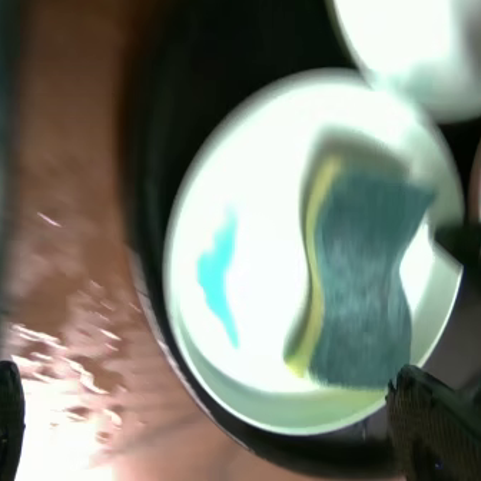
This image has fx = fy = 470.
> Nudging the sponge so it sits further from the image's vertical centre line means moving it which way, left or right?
Right.
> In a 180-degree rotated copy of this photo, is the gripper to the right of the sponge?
Yes.
